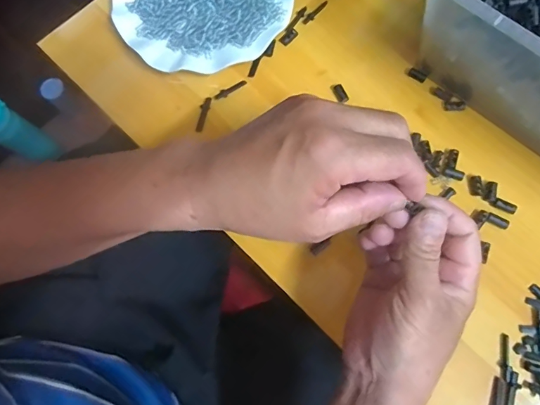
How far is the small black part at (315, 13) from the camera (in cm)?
46.8
